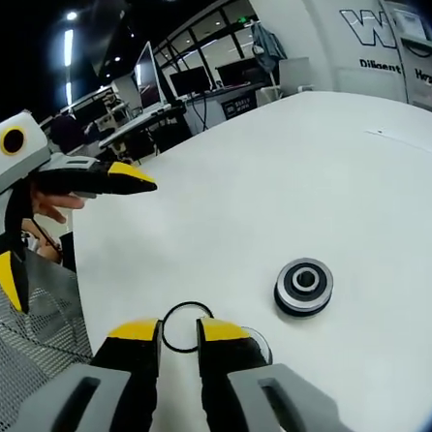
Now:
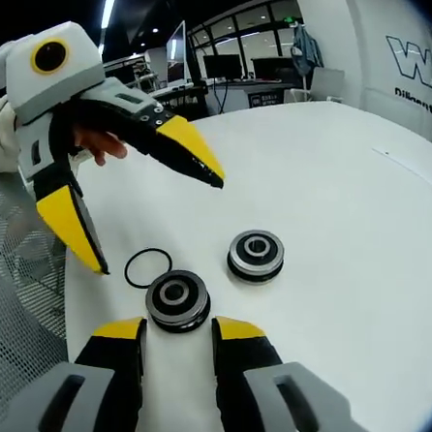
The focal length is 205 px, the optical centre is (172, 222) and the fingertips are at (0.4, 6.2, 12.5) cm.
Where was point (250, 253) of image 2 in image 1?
[299, 288]
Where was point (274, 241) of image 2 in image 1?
[321, 269]
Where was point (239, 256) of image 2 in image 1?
[288, 293]
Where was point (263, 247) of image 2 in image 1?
[312, 279]
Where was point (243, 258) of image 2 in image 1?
[293, 294]
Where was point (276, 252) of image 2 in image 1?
[325, 282]
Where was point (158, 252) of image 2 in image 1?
[192, 305]
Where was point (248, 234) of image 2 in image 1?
[293, 266]
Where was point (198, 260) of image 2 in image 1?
[239, 305]
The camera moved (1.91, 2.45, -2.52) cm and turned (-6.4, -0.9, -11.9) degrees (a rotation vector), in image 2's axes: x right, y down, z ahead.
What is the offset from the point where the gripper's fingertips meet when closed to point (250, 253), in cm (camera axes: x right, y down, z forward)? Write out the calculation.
Match in image 1: (299, 288)
Lens distortion: too large to triangulate
Depth ≈ 13.7 cm
Right of the camera ≈ 5.5 cm
Down from the camera ≈ 2.2 cm
From the fingertips = (right, down, depth) - fingertips = (5.5, 2.2, 13.7) - (0.4, 6.2, 12.5) = (5.1, -4.0, 1.2) cm
Would closing now pinch that exact spot? no
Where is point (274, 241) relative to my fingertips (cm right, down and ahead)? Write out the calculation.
Match in image 1: (321, 269)
Lens distortion: too large to triangulate
Depth ≈ 14.0 cm
Right of the camera ≈ 7.7 cm
Down from the camera ≈ 1.5 cm
From the fingertips = (right, down, depth) - fingertips = (7.7, 1.5, 14.0) - (0.4, 6.2, 12.5) = (7.3, -4.7, 1.5) cm
Would closing now pinch that exact spot? no
